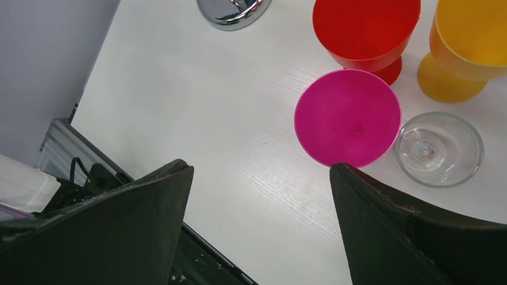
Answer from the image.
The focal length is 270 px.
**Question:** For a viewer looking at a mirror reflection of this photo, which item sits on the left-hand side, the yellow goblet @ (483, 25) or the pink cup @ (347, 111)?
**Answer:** the yellow goblet

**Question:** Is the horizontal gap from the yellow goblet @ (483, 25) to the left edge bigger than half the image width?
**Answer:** yes

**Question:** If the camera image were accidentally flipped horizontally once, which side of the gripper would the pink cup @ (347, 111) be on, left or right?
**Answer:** left

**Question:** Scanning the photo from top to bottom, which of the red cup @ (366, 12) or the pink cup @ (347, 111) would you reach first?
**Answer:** the red cup

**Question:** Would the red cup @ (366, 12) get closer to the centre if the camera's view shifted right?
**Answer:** yes

